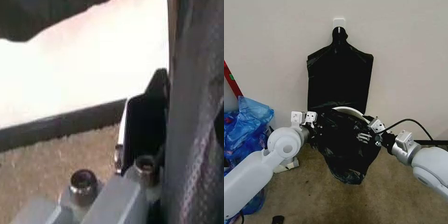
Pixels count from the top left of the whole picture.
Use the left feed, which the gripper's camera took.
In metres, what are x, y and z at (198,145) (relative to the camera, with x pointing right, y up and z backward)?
(0.024, -0.007, -0.084)

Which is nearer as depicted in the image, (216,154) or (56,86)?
(216,154)

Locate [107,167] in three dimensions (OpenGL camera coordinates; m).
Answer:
(-0.006, -0.073, -0.566)

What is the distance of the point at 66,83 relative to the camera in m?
0.48

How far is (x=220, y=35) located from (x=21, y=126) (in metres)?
0.48

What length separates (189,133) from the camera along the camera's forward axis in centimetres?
8.6

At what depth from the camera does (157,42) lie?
18.05 inches

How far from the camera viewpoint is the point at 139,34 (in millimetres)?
435

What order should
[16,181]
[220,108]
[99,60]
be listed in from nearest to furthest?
[220,108] → [99,60] → [16,181]

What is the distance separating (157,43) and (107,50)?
3.00 inches

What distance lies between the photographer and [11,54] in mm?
405

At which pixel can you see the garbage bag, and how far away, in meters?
[200, 146], 0.083 meters

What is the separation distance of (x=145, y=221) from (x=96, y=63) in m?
0.38

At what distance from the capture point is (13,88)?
45.7 centimetres

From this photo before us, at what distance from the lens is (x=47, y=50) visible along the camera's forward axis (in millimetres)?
416

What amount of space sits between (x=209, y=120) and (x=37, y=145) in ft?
1.69

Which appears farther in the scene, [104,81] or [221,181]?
[104,81]

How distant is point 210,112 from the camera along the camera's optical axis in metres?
0.08
